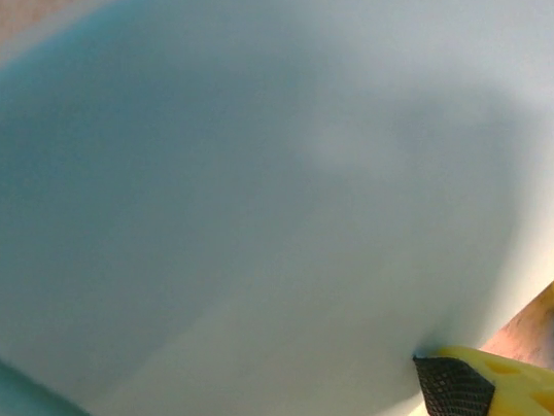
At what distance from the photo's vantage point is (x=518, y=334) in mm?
167

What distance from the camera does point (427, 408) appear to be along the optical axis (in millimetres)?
94

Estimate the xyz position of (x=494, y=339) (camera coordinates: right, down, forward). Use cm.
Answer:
(8.8, 5.3, 16.2)

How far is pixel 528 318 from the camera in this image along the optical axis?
0.550 ft

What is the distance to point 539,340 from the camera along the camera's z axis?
0.569ft

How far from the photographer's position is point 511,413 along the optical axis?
63 millimetres

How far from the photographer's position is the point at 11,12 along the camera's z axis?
0.271 ft

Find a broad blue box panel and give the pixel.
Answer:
[263,198]

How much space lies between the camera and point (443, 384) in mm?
86

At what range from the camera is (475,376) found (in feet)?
0.242
